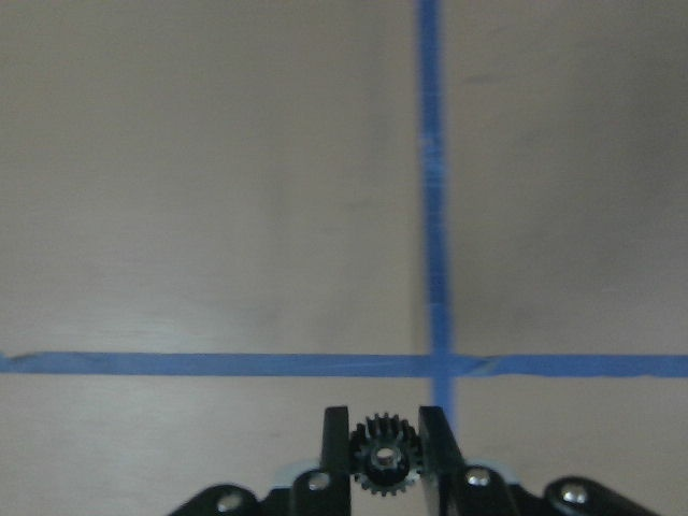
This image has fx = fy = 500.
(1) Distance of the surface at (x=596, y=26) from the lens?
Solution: 20.1 cm.
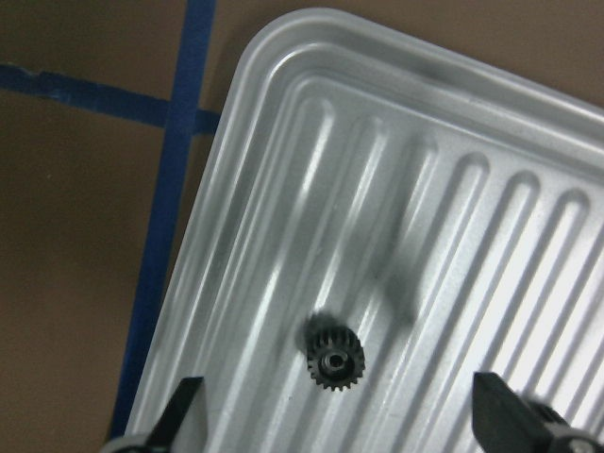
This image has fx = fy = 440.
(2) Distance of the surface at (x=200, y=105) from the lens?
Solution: 15.8 cm.
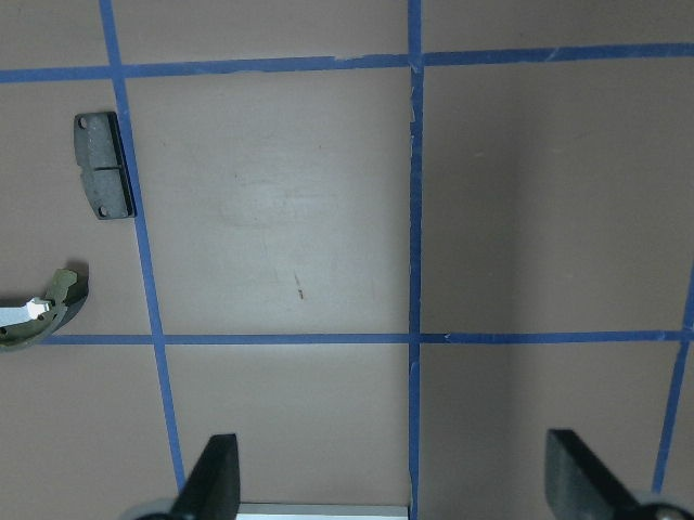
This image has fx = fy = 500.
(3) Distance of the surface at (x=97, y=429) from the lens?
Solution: 51.2 cm.
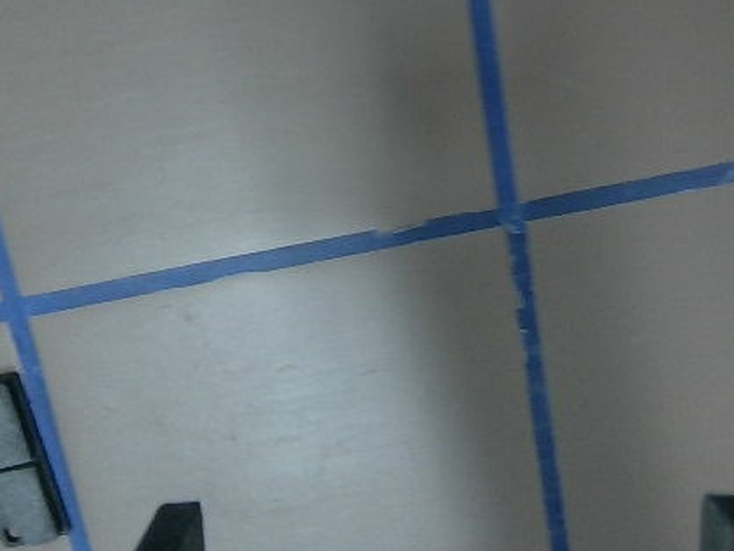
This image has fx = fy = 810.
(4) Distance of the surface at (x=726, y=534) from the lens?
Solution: 13.6 cm.
